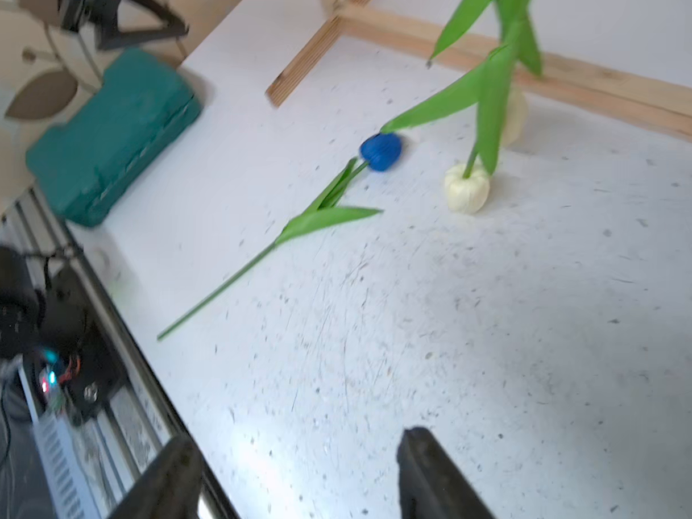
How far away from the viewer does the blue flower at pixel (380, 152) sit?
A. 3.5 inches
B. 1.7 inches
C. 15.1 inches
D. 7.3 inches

C

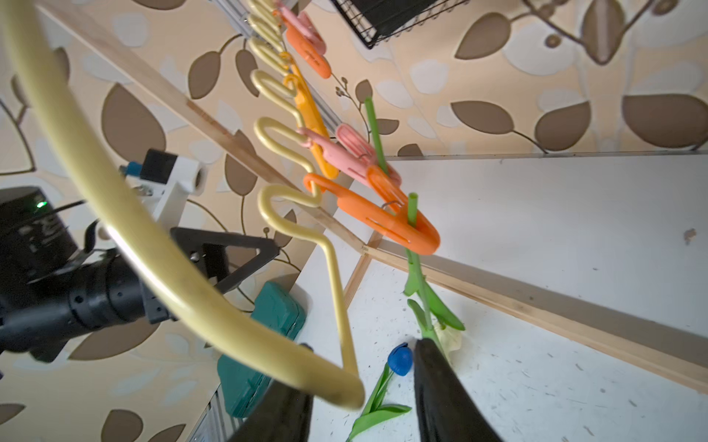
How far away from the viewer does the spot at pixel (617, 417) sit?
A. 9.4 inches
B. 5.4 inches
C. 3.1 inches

A

